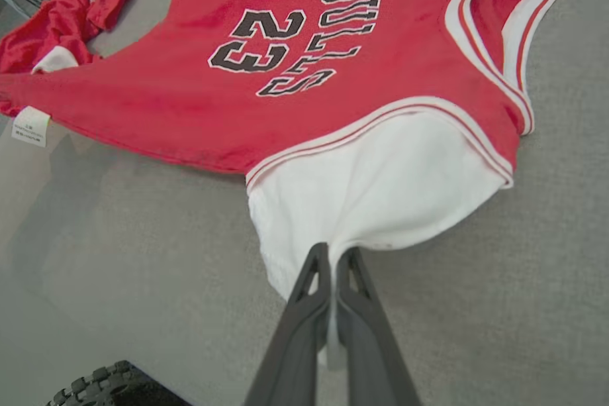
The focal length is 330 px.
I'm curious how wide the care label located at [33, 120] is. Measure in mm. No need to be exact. 27
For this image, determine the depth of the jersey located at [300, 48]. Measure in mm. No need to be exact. 283
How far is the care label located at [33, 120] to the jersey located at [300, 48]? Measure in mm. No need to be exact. 223
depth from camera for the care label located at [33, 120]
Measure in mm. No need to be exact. 249
